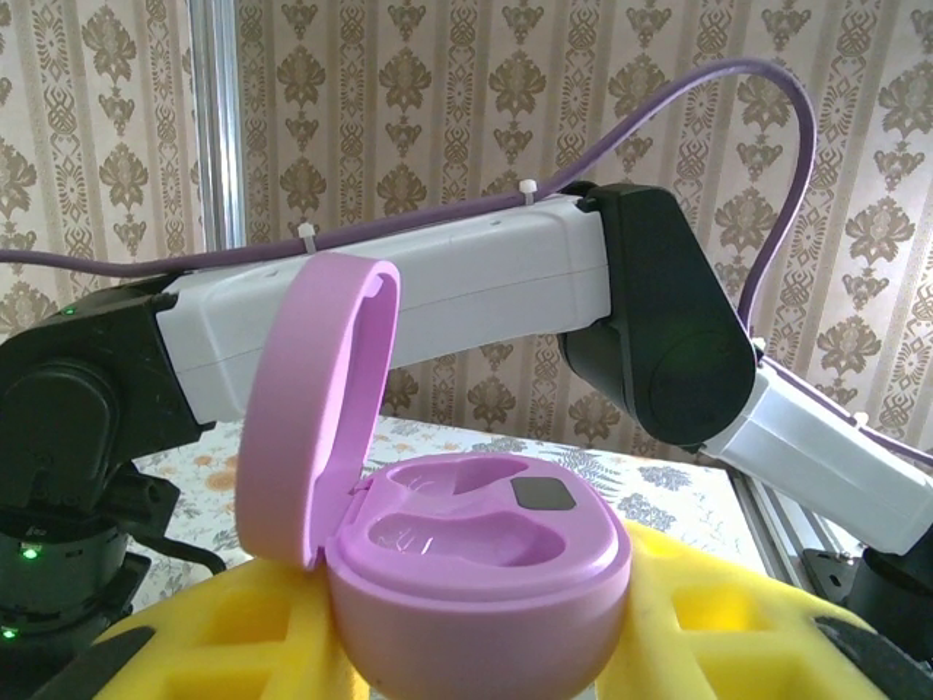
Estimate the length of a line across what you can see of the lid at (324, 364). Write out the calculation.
Real span ≈ 3.6 cm
Endpoints: (273, 559), (353, 257)
Span in pixels = √((353 - 273)² + (559 - 257)²) = 312 px
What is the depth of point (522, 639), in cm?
5.8
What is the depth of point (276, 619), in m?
0.068
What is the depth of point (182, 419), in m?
0.219
